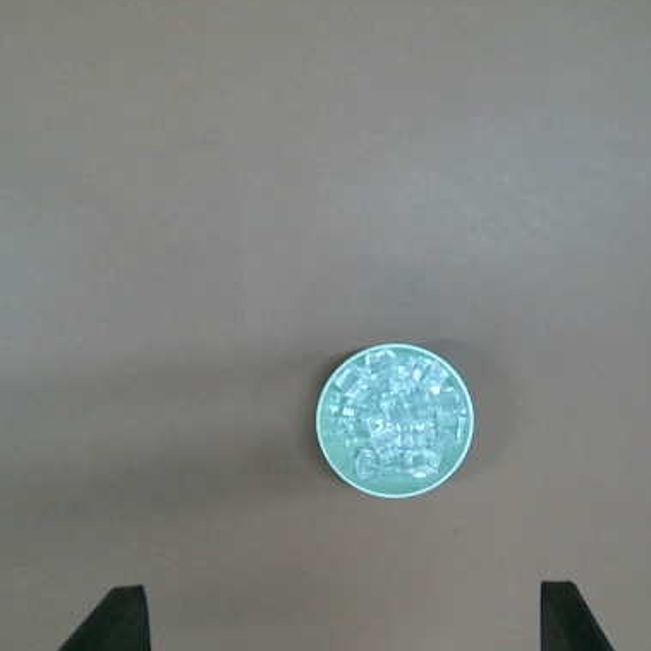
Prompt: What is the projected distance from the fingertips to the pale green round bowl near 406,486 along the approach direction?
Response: Around 16.1 inches forward.

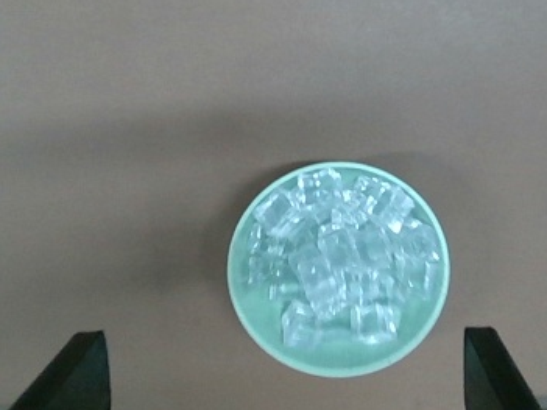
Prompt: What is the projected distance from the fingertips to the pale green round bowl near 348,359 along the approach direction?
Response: Around 8.0 inches forward.

